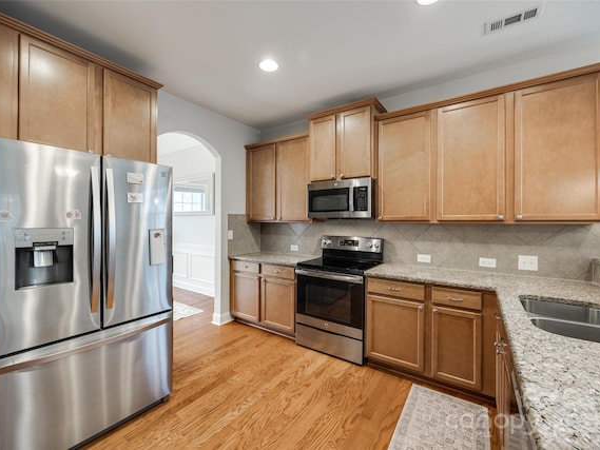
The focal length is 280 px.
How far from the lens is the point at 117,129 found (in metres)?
2.07

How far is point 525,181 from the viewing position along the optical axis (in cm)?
219

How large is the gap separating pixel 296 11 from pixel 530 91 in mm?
1845

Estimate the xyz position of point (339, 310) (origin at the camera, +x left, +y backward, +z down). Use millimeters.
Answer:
(-383, -2796, 849)

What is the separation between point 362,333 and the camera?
264 cm

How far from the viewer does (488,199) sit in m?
2.34

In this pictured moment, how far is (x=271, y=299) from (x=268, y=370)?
886mm

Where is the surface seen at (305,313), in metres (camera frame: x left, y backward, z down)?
(-0.05, -3.02, 0.95)

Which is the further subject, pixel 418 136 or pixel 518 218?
pixel 418 136

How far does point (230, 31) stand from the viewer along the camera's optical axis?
197 cm

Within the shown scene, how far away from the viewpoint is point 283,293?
3256 millimetres

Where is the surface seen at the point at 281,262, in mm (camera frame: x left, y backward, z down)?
(225, -3248, 440)

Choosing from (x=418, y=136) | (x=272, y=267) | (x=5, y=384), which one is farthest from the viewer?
(x=272, y=267)

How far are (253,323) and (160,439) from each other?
71.6 inches

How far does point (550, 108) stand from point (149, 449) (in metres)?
3.57

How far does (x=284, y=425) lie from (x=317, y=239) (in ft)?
7.00

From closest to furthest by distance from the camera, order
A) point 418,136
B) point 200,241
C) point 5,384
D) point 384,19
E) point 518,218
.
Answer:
1. point 5,384
2. point 384,19
3. point 518,218
4. point 418,136
5. point 200,241

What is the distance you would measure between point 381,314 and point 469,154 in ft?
5.21

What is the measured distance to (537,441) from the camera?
608 millimetres

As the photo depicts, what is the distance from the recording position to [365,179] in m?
2.83

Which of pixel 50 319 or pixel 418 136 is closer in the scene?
pixel 50 319

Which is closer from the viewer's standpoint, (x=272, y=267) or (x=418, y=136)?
(x=418, y=136)

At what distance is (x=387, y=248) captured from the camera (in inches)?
122
